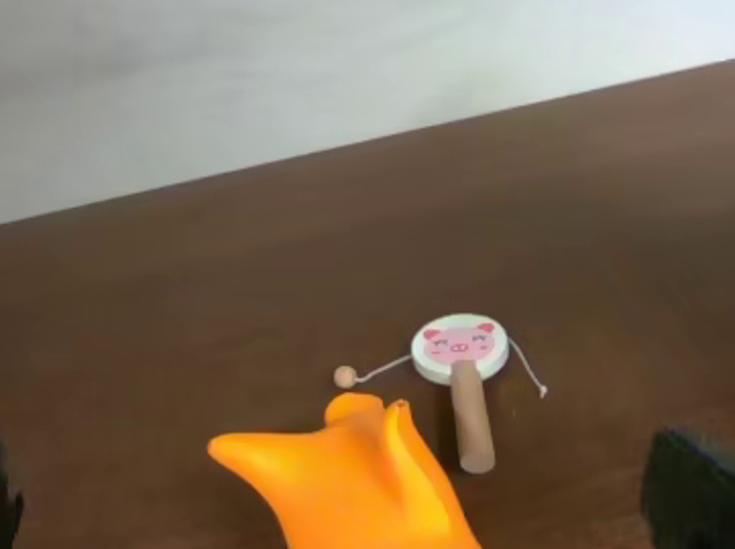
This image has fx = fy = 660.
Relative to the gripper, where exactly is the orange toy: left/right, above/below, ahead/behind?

5 mm right, 103 mm down, 95 mm forward

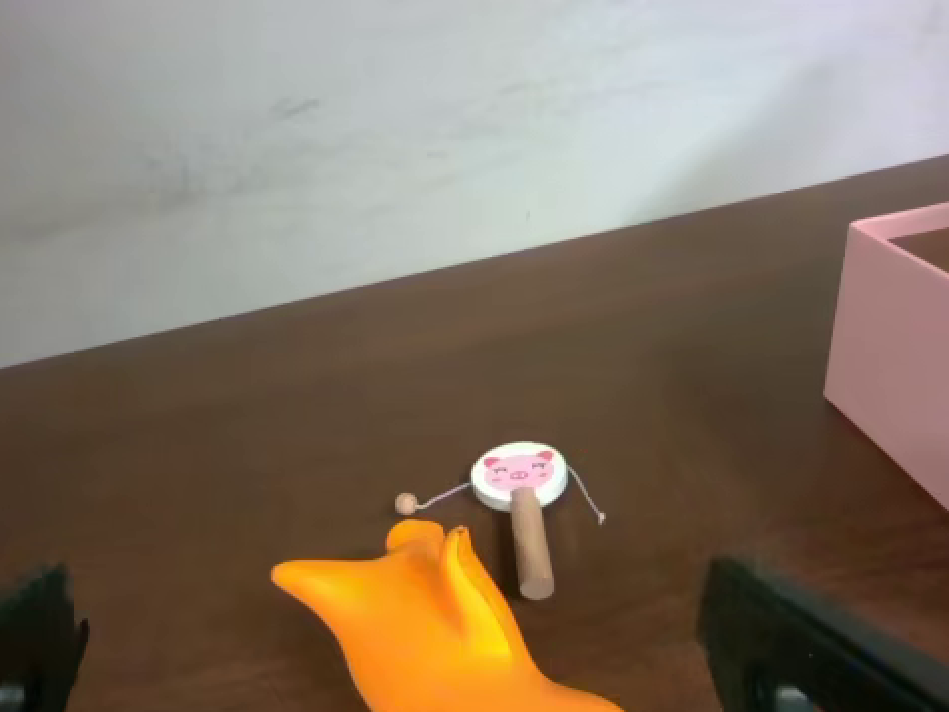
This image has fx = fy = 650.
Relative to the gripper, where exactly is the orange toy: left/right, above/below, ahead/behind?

5 mm right, 103 mm down, 95 mm forward

